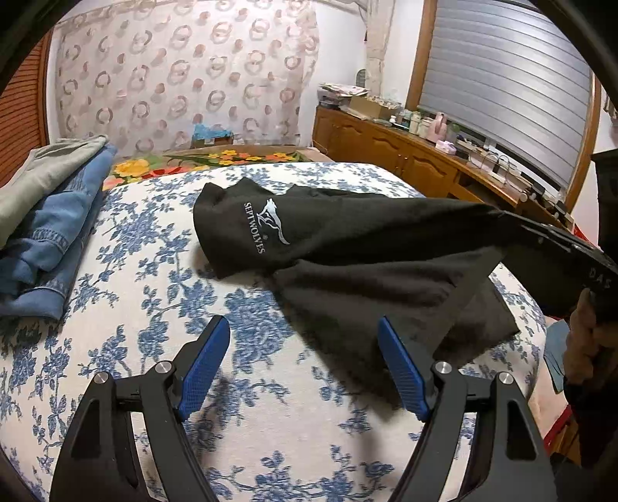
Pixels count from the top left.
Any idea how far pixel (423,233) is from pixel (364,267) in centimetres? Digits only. 4.7
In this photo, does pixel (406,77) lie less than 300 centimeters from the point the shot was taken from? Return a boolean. true
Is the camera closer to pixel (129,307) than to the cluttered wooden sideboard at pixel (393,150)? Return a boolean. true
